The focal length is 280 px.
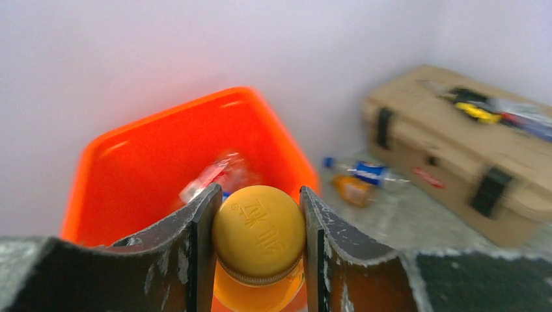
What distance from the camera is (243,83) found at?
1.879 feet

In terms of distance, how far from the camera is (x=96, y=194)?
1.301 feet

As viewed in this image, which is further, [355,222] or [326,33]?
[355,222]

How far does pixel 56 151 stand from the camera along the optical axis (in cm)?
48.6

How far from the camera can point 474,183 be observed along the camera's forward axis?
524 millimetres

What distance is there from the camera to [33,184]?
19.67 inches

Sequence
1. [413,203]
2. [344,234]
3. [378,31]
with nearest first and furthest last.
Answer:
[344,234] → [378,31] → [413,203]

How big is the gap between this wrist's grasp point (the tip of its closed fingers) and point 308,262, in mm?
46

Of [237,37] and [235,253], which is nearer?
[235,253]

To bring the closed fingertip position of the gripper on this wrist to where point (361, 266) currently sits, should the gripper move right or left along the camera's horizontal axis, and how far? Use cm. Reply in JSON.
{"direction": "right", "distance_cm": 2.1}

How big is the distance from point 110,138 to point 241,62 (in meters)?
0.27

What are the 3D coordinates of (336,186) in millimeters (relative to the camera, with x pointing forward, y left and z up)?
(750, -164, -76)

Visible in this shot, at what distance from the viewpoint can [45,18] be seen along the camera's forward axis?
386 millimetres

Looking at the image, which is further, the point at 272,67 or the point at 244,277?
the point at 272,67

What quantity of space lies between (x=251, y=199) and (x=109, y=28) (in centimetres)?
44.4

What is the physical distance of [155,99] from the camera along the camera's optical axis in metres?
0.51

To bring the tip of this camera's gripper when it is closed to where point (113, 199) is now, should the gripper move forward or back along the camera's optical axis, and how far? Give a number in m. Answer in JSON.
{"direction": "forward", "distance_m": 0.285}

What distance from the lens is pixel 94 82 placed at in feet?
1.49

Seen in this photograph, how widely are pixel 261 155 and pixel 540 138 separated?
50.9 centimetres

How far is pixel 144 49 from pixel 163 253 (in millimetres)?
481

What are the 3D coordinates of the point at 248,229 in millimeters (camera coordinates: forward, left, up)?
(110, 10, -28)

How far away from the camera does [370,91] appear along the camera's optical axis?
74.5 cm

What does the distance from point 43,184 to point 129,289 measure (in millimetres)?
601

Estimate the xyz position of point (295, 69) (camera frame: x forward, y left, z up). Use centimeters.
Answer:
(60.7, -4.3, 19.2)

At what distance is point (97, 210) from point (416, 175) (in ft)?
2.22

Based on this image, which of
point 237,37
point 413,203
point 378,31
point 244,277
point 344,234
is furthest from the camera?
point 413,203

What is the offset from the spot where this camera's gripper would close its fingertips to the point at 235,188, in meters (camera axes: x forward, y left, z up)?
(0.346, 0.063, -0.036)
